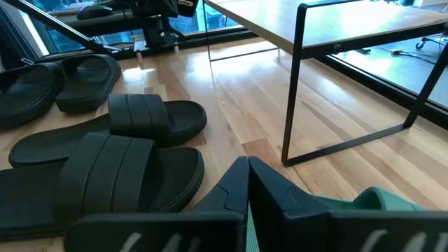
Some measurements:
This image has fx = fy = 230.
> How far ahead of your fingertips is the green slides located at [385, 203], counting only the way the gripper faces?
1.6in from the fingertips.
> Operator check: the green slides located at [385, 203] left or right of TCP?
My answer: right.
